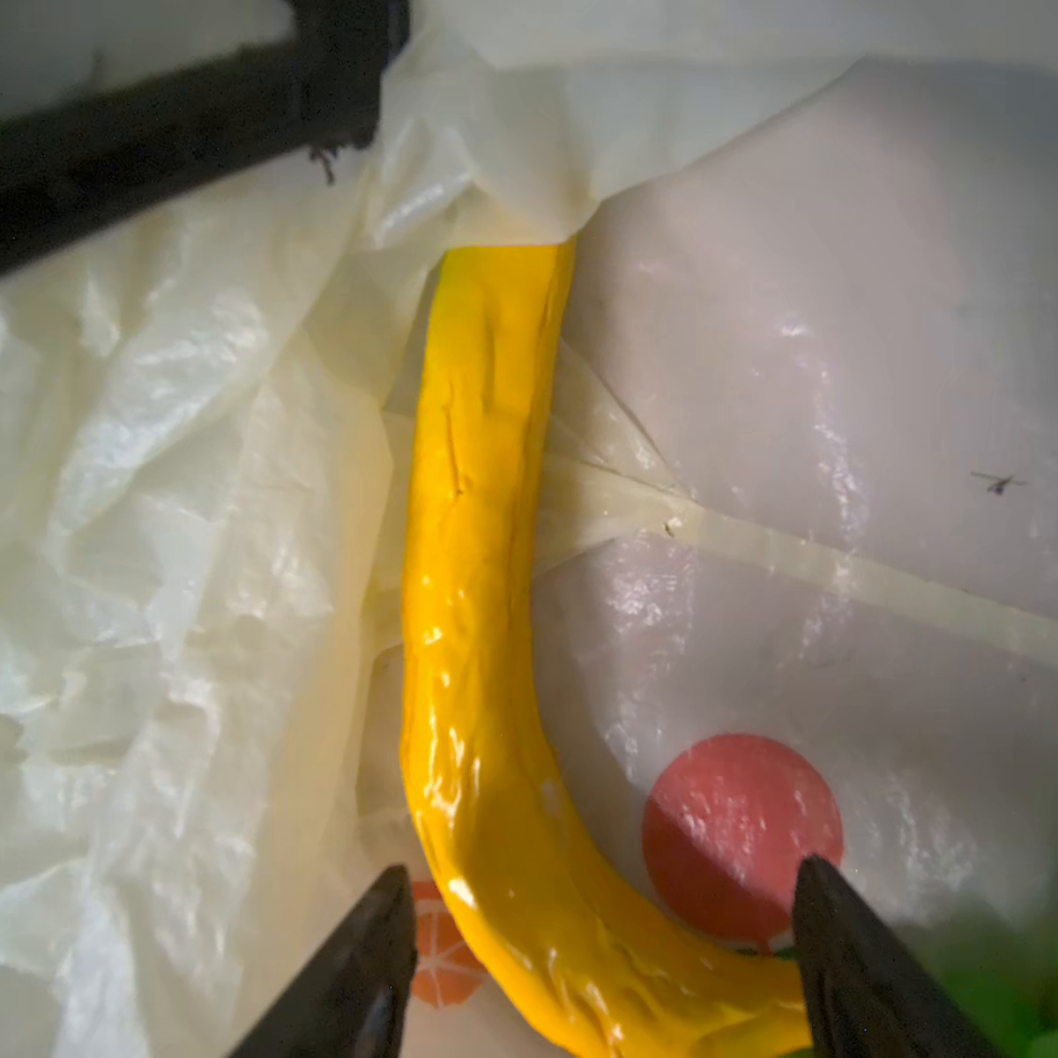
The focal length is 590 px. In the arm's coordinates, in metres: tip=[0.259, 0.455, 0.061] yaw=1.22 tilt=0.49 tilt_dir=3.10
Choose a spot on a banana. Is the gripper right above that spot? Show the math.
Banana: at (614, 982)
Going straight down, the gripper lands at: (620, 785)
Error right in the picture ~ 0.001 m
Error up in the picture ~ -0.027 m
Picture right, in the arm's axes = (cos(yaw), sin(yaw)) = (cos(1.22), sin(1.22)) = (0.344, 0.939)
Picture up, in the arm's axes = (-sin(yaw), cos(yaw)) = (-0.939, 0.344)
Move = error right * picture right + error up * picture up = 0.001 * (0.344, 0.939) + (-0.027) * (-0.939, 0.344) = (0.026, -0.008) m
New position = tip + move = (0.259, 0.455) + (0.026, -0.008) = (0.285, 0.447) m
Distance to move = sqrt(0.026**2 + (-0.008)**2) = 0.027 m
Lined up (within 0.02 m)? 0.027 >= 0.02, so no
